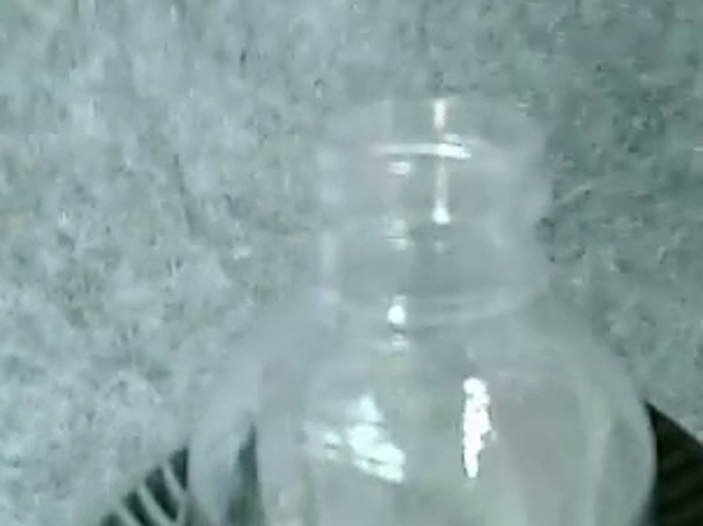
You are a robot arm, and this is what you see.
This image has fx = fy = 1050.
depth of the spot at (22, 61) The spot at (22, 61) appears at a camera distance of 8.9 inches.
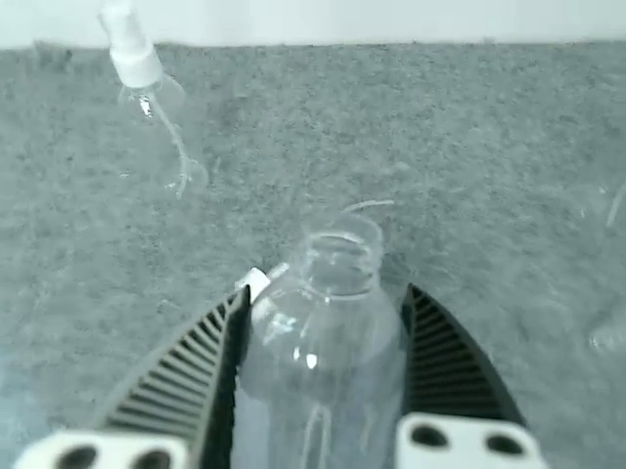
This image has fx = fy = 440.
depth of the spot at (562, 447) The spot at (562, 447) appears at a camera distance of 9.9 inches.
